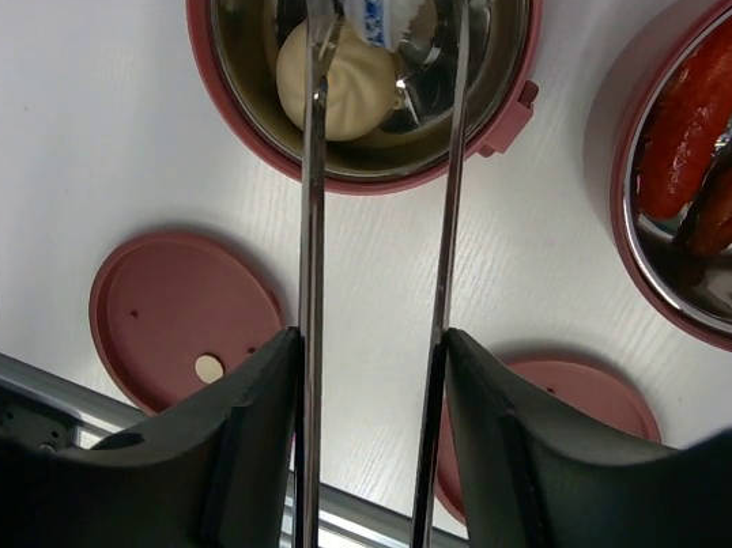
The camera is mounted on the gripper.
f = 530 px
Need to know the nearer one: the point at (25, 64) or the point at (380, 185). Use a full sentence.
Of the point at (25, 64) and the point at (380, 185), the one in front from the camera's view is the point at (380, 185).

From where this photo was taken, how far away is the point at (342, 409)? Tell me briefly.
From the lens, the point at (342, 409) is about 36.7cm away.

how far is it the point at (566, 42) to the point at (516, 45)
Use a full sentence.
The estimated distance from the point at (516, 45) to the point at (566, 42) is 6.1cm.

